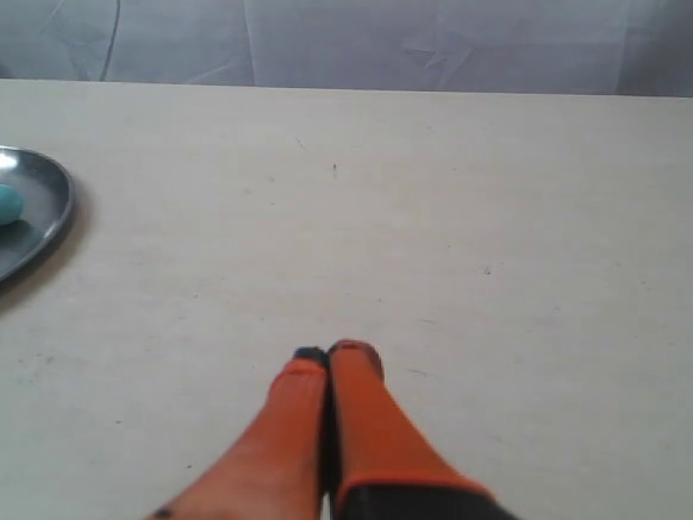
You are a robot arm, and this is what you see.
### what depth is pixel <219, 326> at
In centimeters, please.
About 36.8 centimeters from the camera.

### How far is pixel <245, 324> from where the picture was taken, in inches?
The depth is 14.5 inches.

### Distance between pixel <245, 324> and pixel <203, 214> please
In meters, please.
Just about 0.136 meters.

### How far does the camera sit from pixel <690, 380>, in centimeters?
I'd estimate 33.0 centimeters.

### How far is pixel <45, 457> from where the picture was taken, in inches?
About 11.7 inches.

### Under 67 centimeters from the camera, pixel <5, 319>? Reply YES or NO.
YES

